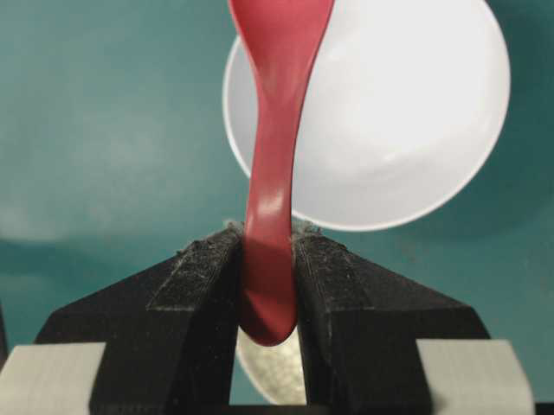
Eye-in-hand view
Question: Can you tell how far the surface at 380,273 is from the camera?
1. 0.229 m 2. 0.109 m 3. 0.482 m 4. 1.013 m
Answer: 2

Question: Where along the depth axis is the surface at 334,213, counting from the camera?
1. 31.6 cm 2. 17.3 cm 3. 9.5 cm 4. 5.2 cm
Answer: 1

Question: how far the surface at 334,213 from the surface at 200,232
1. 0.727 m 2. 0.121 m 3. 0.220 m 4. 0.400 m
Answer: 2

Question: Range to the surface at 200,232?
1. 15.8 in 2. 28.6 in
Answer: 1

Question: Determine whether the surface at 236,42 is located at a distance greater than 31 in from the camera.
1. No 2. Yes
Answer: 1

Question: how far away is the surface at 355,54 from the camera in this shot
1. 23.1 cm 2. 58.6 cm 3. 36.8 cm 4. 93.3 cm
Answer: 3

